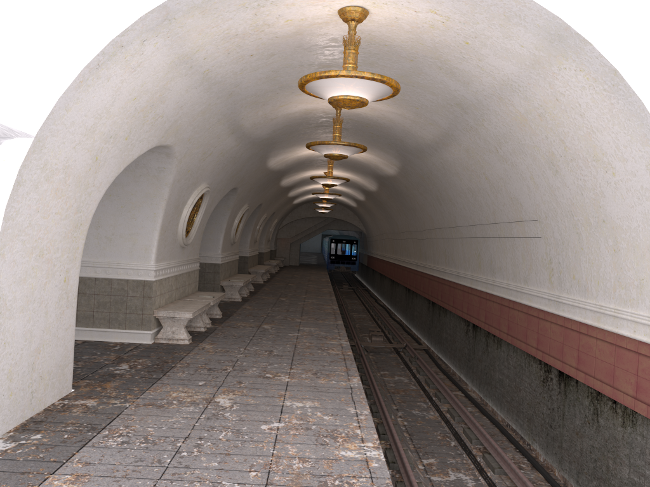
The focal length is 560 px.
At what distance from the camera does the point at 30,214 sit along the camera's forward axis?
15.5ft

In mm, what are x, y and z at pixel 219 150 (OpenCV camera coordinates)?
(-1766, -1554, 9405)

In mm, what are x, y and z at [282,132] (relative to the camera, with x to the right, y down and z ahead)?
(-818, -2160, 10914)

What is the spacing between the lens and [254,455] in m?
4.49

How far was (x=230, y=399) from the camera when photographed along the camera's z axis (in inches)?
235

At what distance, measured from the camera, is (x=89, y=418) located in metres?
5.15

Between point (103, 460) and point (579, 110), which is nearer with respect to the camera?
point (103, 460)

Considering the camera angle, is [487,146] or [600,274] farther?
[487,146]

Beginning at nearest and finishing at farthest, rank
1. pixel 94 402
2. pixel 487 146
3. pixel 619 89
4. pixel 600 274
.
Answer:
1. pixel 619 89
2. pixel 94 402
3. pixel 600 274
4. pixel 487 146

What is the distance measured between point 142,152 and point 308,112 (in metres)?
3.94

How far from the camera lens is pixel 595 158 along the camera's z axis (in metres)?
5.50

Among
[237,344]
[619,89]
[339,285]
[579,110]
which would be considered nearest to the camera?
[619,89]

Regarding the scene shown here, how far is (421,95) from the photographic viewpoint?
777 cm

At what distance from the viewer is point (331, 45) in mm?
6488

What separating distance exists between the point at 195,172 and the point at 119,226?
1.48 metres

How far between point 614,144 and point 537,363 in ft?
12.7

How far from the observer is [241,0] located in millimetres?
4892

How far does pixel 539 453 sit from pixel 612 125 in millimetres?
4673

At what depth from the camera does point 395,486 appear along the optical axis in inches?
250

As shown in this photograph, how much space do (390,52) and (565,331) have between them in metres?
3.98

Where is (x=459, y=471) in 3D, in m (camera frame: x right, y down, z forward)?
(1.73, 2.95, 7.27)

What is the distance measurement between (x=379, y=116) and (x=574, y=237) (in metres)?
4.31

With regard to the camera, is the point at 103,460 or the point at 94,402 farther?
the point at 94,402
